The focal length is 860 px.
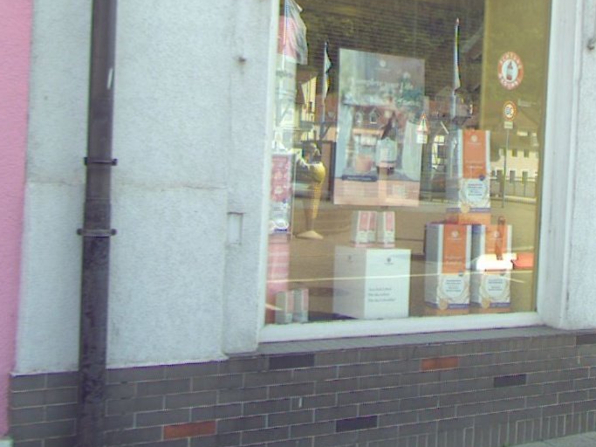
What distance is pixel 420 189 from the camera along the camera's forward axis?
5.65 meters

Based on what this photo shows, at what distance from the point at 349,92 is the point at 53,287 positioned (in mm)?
2094

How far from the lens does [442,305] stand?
503 centimetres

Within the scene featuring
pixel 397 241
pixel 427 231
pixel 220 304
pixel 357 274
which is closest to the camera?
pixel 220 304

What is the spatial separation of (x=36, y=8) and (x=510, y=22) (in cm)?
301

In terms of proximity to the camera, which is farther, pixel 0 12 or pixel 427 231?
pixel 427 231

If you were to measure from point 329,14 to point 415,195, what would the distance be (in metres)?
7.19

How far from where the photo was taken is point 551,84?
5.06m

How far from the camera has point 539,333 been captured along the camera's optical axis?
4.82m

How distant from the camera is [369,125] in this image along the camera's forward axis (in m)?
4.96

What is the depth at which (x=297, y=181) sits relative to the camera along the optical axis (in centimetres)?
495

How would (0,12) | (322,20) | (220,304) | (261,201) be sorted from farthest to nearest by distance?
1. (322,20)
2. (261,201)
3. (220,304)
4. (0,12)

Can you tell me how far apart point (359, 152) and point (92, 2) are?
6.44 ft

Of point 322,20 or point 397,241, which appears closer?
point 397,241

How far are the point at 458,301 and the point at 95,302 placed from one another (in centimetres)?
238

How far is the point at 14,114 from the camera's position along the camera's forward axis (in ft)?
11.2

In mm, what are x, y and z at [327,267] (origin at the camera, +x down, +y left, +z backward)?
(241, -169, -4887)

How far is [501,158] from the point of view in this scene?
5374 millimetres

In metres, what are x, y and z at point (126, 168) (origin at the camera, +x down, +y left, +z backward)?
(-0.22, 0.73, -3.66)

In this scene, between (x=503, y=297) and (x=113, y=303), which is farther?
(x=503, y=297)

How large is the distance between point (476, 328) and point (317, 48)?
9420 mm

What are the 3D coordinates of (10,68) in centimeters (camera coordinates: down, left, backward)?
(-59, 113, -338)

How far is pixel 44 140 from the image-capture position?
11.4ft
